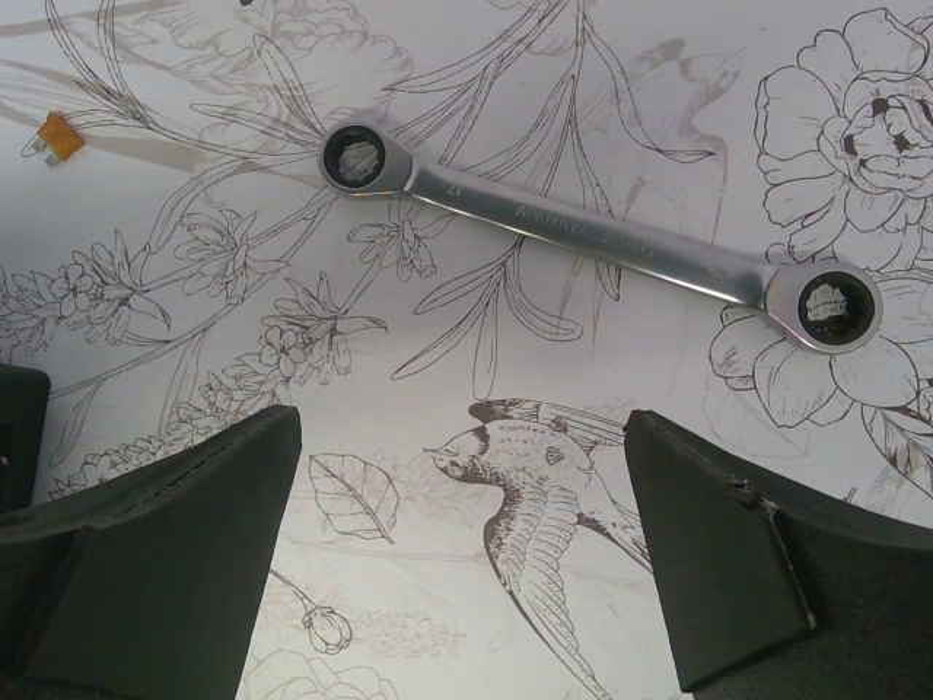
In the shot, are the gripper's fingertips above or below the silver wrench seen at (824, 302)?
Below

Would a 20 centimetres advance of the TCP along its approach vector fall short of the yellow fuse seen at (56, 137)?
No

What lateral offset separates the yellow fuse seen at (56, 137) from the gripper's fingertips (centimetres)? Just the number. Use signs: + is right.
-18.1

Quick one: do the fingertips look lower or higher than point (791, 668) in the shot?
Higher

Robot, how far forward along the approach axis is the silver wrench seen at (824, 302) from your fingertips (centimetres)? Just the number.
8.1

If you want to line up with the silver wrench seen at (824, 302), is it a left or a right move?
right

